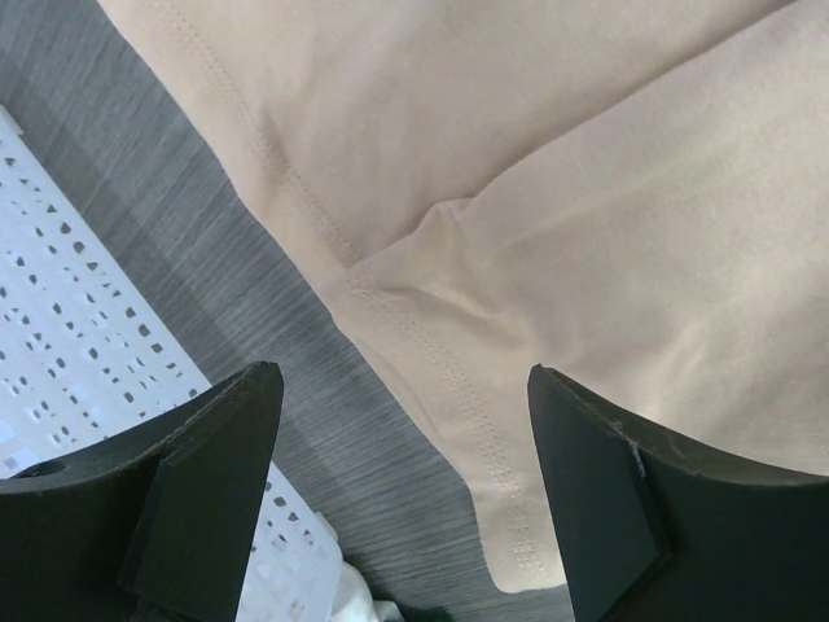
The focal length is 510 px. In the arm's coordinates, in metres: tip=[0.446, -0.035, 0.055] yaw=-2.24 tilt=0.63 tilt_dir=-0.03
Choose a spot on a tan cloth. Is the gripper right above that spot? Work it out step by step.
Tan cloth: pixel (579, 188)
Where the gripper would land: (447, 328)
Gap right in the image: about 0.039 m
Gap up in the image: about 0.052 m
Image right, in the arm's axes = (cos(yaw), sin(yaw)) = (cos(-2.24), sin(-2.24)) = (-0.620, -0.784)
Image up, in the arm's axes = (-sin(yaw), cos(yaw)) = (0.784, -0.620)
Move = gap right * image right + gap up * image up = 0.039 * (-0.620, -0.784) + 0.052 * (0.784, -0.620) = (0.017, -0.063) m
Target = tip + move = (0.446, -0.035) + (0.017, -0.063) = (0.463, -0.098) m
Length of the move = sqrt(0.017^2 + (-0.063)^2) = 0.065 m
Lined up (within 0.02 m)? 0.065 >= 0.02, so no
